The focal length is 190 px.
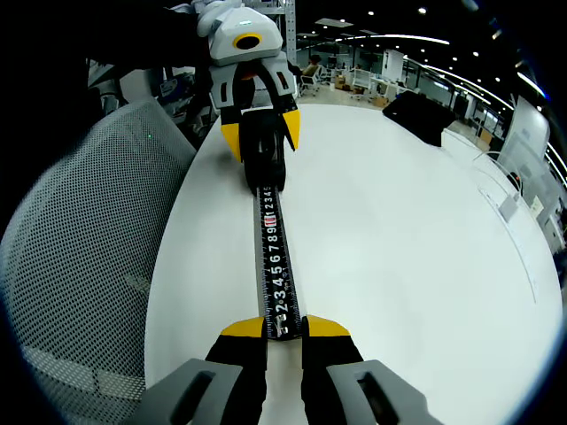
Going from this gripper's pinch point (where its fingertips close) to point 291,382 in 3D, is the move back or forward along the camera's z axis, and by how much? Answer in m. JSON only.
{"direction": "back", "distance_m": 0.032}

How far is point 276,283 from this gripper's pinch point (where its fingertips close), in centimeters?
2.2

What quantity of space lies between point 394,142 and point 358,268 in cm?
28.8

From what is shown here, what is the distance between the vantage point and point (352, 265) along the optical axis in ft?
0.49

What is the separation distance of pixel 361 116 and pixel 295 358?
0.49 meters

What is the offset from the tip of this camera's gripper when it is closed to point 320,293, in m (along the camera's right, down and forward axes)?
(0.023, -0.008, 0.010)

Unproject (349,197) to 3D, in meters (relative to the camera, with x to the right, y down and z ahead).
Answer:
(0.072, -0.030, 0.200)

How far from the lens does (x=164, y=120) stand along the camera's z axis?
256 mm

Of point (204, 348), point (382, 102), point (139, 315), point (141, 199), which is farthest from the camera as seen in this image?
point (382, 102)

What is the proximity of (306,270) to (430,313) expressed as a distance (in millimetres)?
121

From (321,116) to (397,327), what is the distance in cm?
42.4

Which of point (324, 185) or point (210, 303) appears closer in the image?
point (210, 303)

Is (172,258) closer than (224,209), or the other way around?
(172,258)

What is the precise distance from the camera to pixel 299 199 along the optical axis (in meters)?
0.20

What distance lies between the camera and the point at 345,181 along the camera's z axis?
0.713 feet

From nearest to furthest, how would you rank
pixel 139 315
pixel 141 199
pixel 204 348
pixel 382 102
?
pixel 204 348 → pixel 139 315 → pixel 141 199 → pixel 382 102

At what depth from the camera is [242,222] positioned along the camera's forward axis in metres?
0.18

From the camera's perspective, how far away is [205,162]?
0.26 metres

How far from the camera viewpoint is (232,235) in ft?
0.56

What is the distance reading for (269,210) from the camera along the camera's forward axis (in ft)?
0.59

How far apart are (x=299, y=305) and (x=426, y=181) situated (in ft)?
0.84

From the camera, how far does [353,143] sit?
28.0 centimetres

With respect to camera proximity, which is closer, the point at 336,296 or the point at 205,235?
the point at 336,296

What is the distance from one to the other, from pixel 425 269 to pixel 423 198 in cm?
10.9

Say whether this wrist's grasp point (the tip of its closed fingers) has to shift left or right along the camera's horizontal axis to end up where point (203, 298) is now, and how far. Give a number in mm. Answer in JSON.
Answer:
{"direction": "left", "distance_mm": 70}

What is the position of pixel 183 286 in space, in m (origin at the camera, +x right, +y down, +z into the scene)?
(-0.087, 0.054, 0.139)

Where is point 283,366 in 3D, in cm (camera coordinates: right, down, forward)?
(-0.1, 9.8, 10.2)
